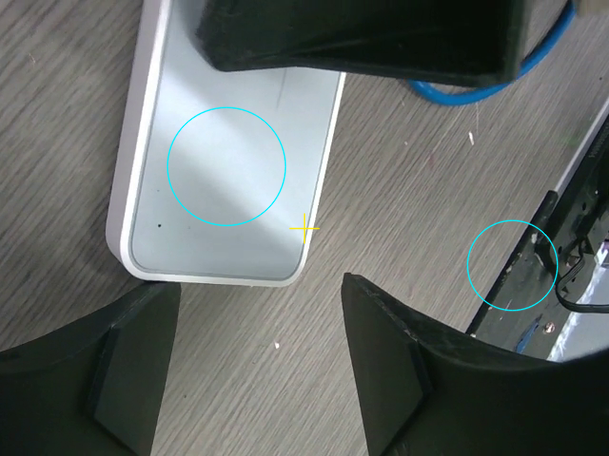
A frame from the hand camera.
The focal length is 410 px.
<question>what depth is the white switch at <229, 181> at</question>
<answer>132 millimeters.</answer>
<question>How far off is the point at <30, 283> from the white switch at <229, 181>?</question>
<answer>71 millimeters.</answer>
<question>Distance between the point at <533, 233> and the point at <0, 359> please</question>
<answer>317 millimeters.</answer>
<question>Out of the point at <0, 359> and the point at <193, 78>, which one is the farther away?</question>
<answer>The point at <193, 78>.</answer>
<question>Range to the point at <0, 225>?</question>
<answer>114 millimeters.</answer>
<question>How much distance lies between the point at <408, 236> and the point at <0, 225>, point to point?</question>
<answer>182 millimeters.</answer>
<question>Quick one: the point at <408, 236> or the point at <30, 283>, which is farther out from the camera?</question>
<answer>The point at <408, 236>.</answer>
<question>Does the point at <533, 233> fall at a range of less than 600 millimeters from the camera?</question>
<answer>Yes.</answer>
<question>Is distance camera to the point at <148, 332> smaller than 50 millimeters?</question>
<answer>No.</answer>
